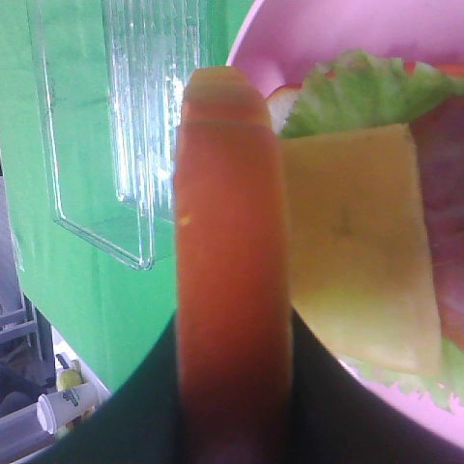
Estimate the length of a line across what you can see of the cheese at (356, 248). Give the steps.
Physical size ≈ 8.2 cm
Edges: (341, 133), (373, 364)
Apparent size = √((373 - 341)² + (364 - 133)²) = 233 px
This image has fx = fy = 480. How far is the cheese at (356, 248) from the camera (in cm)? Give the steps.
Depth = focal length × physical size / apparent size = 480 × 8.2 / 233 = 16.9 cm
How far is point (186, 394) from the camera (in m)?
0.075
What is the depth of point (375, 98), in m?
0.156
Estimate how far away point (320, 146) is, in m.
0.165
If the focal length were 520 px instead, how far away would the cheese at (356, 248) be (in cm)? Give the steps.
Depth = focal length × physical size / apparent size = 520 × 8.2 / 233 = 18.3 cm
